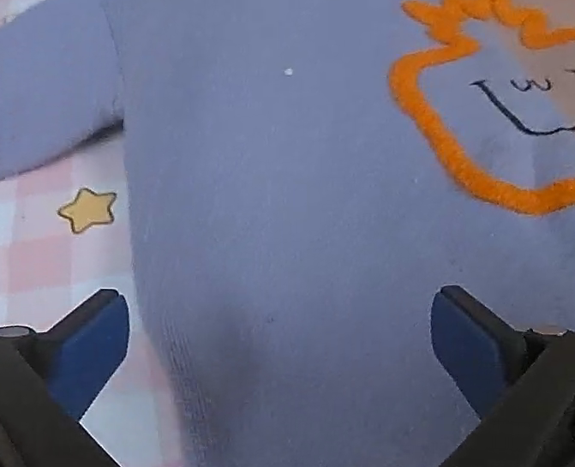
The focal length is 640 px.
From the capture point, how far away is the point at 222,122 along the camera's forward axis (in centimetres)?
28.5

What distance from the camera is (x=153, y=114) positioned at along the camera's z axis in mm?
286

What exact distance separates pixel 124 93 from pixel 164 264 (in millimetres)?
106

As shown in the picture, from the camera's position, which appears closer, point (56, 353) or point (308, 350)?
point (56, 353)

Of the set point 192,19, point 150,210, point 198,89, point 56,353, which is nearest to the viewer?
point 56,353

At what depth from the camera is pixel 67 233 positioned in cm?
25.4

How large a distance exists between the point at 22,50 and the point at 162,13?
8.4 cm

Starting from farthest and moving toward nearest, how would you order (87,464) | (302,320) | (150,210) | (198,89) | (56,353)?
(198,89), (150,210), (302,320), (56,353), (87,464)

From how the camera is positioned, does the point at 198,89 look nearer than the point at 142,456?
No

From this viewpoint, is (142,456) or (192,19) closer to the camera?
(142,456)

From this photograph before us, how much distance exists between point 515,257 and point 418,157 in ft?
0.21

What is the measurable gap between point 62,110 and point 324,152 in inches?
5.21

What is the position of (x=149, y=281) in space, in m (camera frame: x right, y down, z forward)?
(-0.049, 0.018, 0.225)

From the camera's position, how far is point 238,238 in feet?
0.79

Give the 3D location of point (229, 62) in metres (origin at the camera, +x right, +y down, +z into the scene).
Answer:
(-0.030, -0.087, 0.317)

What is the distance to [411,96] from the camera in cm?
29.5

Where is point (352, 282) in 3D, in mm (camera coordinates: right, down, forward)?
(23, 17, 225)

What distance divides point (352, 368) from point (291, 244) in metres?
0.06

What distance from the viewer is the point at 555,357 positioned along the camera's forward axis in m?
0.09

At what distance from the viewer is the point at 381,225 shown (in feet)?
0.79

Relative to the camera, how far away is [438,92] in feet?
0.98

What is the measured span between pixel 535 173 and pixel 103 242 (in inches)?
7.14

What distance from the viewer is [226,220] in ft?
0.80
